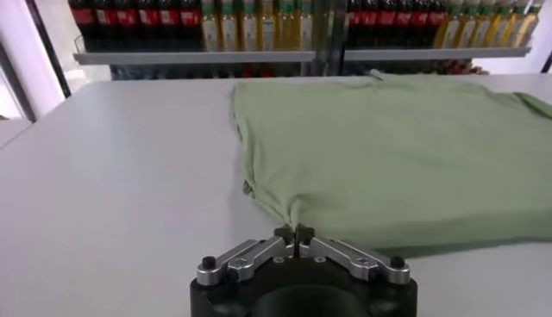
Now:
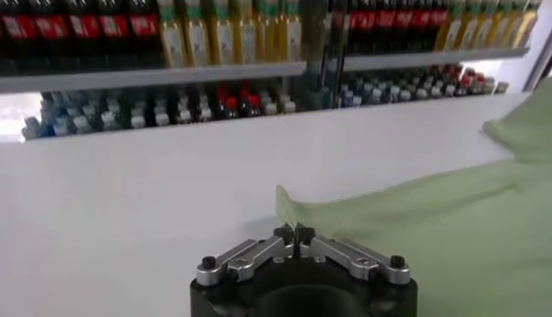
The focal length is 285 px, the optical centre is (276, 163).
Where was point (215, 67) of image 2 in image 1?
[241, 52]
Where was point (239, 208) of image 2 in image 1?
[229, 114]
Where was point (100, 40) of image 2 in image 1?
[158, 27]
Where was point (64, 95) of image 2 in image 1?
[126, 70]
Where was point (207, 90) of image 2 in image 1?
[235, 71]
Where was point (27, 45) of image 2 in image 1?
[108, 29]
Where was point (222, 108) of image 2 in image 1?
hidden
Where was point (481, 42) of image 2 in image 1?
[480, 41]
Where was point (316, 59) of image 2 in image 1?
[323, 50]
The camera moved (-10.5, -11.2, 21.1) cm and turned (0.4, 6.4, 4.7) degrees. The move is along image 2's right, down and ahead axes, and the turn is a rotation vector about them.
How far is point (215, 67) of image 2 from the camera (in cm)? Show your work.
Same point in image 1: (241, 52)
Lens distortion: small
Without the rotation = (241, 52) rotated by (-0.4, -6.4, -4.7) degrees = (199, 56)
Shift in x = 199 - 215 = -16 px
Pixels from centre = 199 - 276 = -77 px
Depth = (focal length * move right - pixels from centre * move ahead) / shift = (285 * (-10.5) - (-77) * 21.1) / (-16) = (-2992.5 - (-1624.7)) / (-16) = -1367.8 / (-16) = 85.5 cm
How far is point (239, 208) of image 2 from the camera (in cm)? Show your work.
Same point in image 1: (229, 114)
Lens distortion: small
Without the rotation = (229, 114) rotated by (-0.4, -6.4, -4.7) degrees = (192, 120)
Shift in y = 120 - 208 = -88 px
Pixels from centre = 120 - 163 = -43 px
Depth = (focal length * move down - pixels from centre * move ahead) / shift = (285 * (-11.2) - (-43) * 21.1) / (-88) = (-3192 - (-907.3)) / (-88) = -2284.7 / (-88) = 26.0 cm
